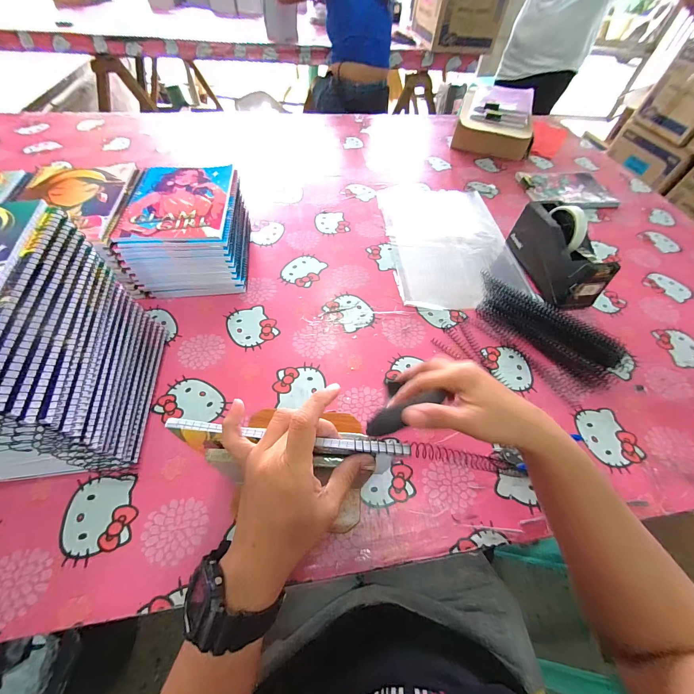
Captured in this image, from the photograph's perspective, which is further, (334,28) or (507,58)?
(507,58)

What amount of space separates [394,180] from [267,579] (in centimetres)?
83.6

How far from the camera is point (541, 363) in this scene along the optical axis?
0.468 metres

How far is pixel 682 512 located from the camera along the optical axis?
365 mm

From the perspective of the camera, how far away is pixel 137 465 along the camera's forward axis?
35.7 centimetres

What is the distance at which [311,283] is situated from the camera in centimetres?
54.8

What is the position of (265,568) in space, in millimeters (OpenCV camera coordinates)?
(-54, 146, 197)

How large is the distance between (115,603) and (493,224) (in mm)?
851

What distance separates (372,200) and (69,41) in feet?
6.240

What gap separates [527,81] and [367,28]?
84.8 centimetres

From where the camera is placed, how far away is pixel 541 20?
4.447 ft

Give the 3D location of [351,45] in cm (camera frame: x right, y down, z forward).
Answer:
(1.9, -127.7, 126.6)

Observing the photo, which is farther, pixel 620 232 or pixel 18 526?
pixel 620 232

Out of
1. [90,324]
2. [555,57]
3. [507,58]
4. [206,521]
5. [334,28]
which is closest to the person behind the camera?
[90,324]

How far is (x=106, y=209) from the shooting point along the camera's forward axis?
17.74 inches

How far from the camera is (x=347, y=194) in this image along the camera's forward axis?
28.40 inches

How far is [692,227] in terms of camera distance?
714 mm

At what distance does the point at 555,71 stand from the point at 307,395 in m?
1.963

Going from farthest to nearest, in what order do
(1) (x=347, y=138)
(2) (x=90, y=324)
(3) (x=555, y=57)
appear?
(3) (x=555, y=57)
(1) (x=347, y=138)
(2) (x=90, y=324)

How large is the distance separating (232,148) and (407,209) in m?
0.561

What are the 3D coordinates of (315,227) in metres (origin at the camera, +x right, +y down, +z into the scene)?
(-0.069, -0.258, 0.642)

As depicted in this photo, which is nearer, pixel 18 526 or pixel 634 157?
pixel 18 526

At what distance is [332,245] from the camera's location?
1.997 ft
